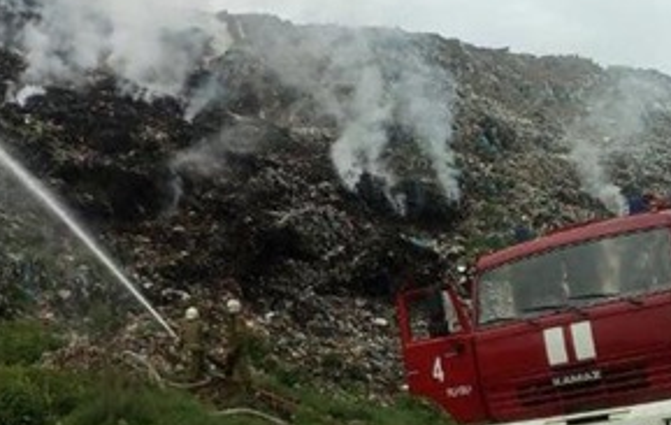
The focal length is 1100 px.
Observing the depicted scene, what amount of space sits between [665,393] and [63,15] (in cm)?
2214

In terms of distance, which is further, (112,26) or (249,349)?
(112,26)

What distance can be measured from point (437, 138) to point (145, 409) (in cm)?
1541

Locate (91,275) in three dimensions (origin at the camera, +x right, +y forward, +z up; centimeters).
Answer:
(-408, 1819, -105)

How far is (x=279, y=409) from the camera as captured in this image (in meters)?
14.5

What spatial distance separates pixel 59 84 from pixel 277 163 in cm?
551

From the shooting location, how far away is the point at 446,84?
31.4 metres

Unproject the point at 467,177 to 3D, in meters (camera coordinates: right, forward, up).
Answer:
(3.05, 25.62, 0.81)

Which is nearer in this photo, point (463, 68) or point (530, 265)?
point (530, 265)

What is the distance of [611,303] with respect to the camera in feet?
29.0

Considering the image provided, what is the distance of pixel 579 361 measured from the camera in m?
8.76

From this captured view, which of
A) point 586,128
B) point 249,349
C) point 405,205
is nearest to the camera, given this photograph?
point 249,349

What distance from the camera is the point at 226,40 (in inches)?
1188

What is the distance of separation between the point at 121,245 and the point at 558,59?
83.5ft

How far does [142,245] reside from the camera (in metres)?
19.8

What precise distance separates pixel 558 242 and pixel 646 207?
983 mm

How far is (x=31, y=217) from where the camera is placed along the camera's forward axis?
19.5 m

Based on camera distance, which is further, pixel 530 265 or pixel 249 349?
pixel 249 349

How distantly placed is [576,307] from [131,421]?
5.93 metres

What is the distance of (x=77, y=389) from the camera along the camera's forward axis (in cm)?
1353

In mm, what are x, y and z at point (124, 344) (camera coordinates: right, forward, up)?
(-3101, 15987, -1942)

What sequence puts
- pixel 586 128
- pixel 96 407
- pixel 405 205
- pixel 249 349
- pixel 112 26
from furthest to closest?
1. pixel 586 128
2. pixel 112 26
3. pixel 405 205
4. pixel 249 349
5. pixel 96 407

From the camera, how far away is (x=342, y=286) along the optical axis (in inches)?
797
